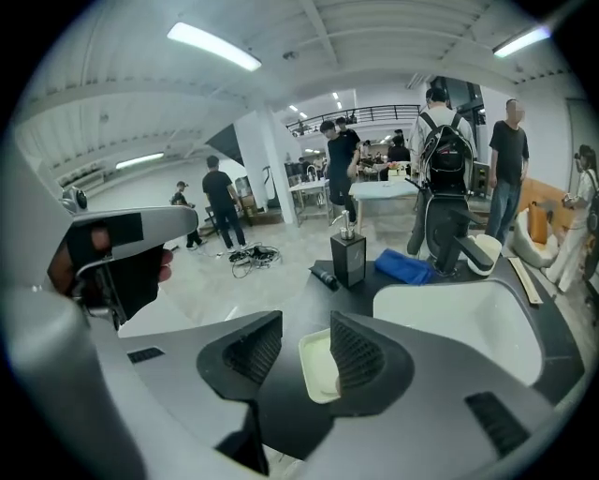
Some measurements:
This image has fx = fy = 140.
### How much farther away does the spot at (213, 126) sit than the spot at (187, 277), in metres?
0.40

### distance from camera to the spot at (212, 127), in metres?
2.68

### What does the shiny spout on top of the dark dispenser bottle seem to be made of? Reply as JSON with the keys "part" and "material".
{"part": "spout", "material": "metal"}

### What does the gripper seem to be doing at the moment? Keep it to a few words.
Reaching toward a small tray on the table

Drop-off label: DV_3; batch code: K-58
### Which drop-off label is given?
DV_3

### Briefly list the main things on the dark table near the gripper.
Dispenser bottle, dark tube, blue cloth-like item, white basin, small pale tray

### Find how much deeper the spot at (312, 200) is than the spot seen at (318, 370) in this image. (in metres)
3.65

